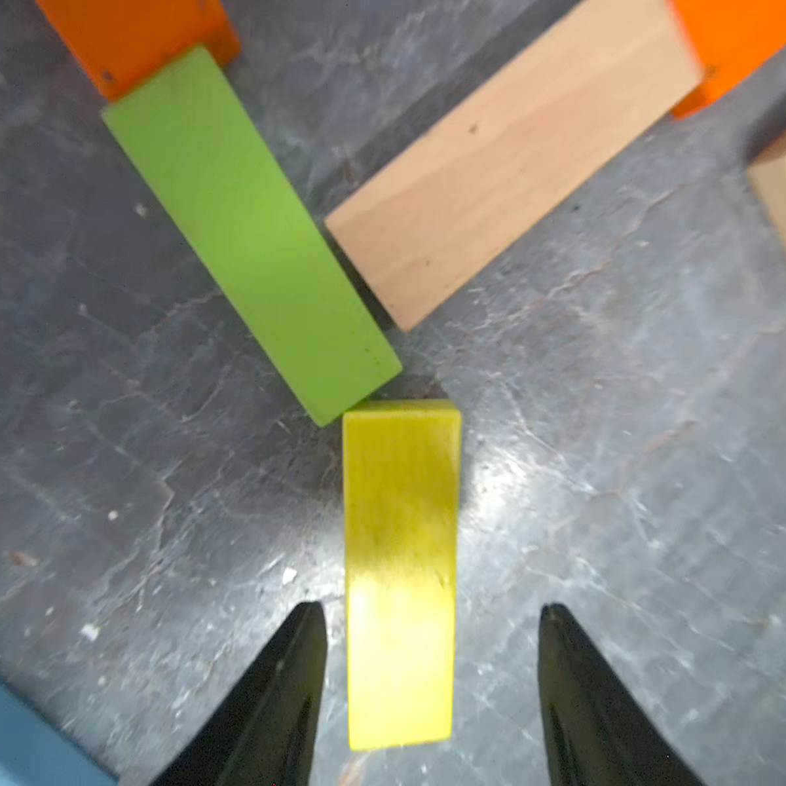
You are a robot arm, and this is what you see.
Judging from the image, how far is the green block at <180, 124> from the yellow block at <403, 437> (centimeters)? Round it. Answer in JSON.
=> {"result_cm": 8}
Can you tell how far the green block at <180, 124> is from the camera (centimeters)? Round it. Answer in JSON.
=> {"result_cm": 9}
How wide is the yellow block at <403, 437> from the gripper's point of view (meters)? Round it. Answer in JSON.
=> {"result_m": 0.03}
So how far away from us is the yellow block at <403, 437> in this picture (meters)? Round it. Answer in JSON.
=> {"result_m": 0.11}
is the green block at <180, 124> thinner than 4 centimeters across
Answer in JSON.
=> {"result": true}
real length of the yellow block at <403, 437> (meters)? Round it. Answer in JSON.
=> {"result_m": 0.09}
